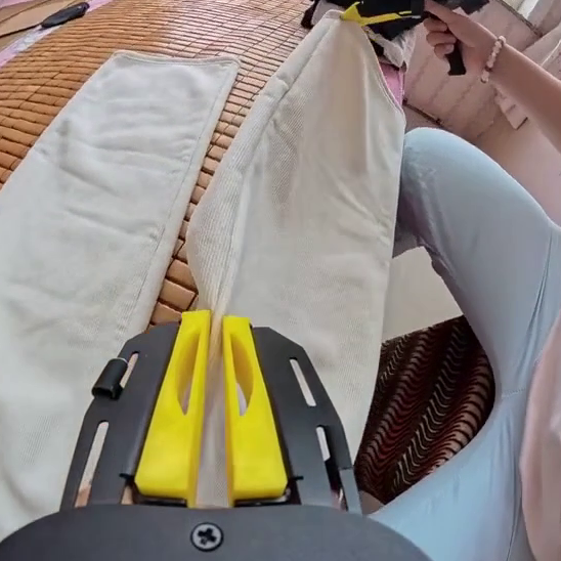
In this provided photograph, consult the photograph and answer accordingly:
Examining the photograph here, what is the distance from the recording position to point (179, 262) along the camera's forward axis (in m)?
0.281

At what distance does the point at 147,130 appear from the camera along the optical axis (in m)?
0.334

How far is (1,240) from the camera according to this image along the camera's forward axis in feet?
0.762

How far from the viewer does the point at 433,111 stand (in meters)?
1.365

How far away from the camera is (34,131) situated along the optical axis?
0.307 metres

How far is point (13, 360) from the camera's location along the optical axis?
19.4 centimetres

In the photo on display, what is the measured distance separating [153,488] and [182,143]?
37.3 cm

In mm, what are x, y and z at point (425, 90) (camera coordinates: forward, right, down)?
(1303, 825, -1016)

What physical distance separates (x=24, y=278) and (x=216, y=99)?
0.357 meters

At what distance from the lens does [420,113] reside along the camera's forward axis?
144.9 centimetres

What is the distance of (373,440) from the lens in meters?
0.456

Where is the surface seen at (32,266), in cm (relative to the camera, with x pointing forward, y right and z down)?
(23.5, -26.5, -2.2)

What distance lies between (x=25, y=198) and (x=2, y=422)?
272mm

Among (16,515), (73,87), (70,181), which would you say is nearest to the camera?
(16,515)

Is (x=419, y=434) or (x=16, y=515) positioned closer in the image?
(x=16, y=515)

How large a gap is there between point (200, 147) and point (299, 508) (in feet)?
1.226

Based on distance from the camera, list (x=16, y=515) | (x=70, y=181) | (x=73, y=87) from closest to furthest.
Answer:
(x=16, y=515), (x=70, y=181), (x=73, y=87)

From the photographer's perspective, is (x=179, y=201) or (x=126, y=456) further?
(x=179, y=201)

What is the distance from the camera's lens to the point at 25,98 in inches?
12.95

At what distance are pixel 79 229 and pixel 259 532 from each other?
12.97 inches

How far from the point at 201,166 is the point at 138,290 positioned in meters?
0.172

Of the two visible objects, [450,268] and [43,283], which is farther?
[450,268]

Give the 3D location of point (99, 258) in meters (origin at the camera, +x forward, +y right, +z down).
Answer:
(0.258, -0.184, -0.027)
